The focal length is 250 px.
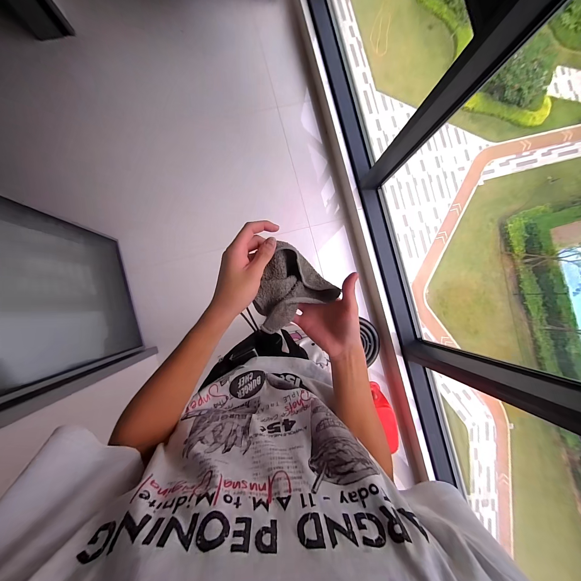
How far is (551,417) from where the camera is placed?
0.71 meters

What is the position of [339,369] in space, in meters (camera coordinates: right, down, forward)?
(0.082, 0.133, 0.413)

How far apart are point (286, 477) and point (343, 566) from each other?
0.09 metres

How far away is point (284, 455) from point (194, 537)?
121 mm

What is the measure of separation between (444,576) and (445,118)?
1131 mm

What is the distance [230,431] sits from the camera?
1.116 feet

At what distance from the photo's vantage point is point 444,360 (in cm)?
123.5

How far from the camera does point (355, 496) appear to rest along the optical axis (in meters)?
0.23

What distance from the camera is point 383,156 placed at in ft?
4.04

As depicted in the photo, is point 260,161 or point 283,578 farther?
point 260,161

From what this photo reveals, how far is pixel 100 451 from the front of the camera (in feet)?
0.96

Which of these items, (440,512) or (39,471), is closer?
(39,471)

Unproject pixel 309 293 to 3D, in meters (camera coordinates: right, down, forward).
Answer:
(0.032, 0.005, 0.420)

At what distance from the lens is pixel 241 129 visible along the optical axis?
1.66 m

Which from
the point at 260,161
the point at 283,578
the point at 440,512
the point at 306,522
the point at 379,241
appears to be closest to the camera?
the point at 283,578

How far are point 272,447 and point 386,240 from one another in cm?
136.8

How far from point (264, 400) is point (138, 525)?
9.38 inches

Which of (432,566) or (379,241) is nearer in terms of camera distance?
(432,566)

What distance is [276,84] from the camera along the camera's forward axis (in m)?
2.15

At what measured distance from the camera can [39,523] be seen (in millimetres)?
217

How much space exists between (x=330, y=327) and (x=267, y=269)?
14.5 centimetres

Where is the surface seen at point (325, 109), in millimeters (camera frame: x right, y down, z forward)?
(219, -1122, 1532)

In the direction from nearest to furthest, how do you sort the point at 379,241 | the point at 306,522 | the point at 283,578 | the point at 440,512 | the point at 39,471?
the point at 283,578
the point at 306,522
the point at 39,471
the point at 440,512
the point at 379,241
